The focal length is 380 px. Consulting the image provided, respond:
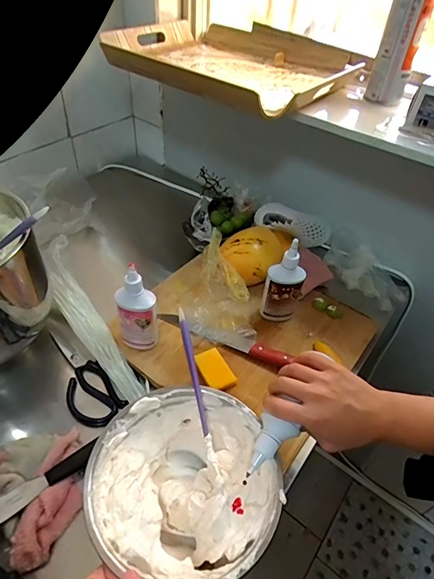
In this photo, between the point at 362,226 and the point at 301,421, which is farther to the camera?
the point at 362,226

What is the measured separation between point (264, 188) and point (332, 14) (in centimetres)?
66.6

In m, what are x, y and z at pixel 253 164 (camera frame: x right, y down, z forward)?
(0.072, -0.245, 0.736)

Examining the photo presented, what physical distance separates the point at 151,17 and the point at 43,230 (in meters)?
0.504

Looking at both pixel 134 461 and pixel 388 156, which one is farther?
pixel 388 156

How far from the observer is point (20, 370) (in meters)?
0.632

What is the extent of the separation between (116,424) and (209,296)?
0.266 m

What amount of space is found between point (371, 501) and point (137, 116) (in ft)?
4.383

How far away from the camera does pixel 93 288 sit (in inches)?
44.56

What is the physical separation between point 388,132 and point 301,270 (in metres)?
0.249

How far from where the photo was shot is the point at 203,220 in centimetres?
76.2

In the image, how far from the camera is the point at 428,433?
361 millimetres

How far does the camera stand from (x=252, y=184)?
2.597 ft

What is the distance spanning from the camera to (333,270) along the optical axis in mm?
741

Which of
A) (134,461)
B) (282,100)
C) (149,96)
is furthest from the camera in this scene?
(149,96)

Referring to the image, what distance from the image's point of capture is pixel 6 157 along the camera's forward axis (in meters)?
0.805

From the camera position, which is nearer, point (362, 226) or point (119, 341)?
point (119, 341)

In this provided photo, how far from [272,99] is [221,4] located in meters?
0.884

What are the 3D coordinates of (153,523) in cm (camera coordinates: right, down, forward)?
(-6.7, 24.8, 39.8)

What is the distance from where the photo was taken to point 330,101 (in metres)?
0.680

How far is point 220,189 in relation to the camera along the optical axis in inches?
34.51

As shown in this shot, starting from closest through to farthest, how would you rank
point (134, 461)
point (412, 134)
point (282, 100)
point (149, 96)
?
point (134, 461), point (412, 134), point (282, 100), point (149, 96)

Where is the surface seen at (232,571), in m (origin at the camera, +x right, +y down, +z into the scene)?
(0.015, 0.266, 0.355)
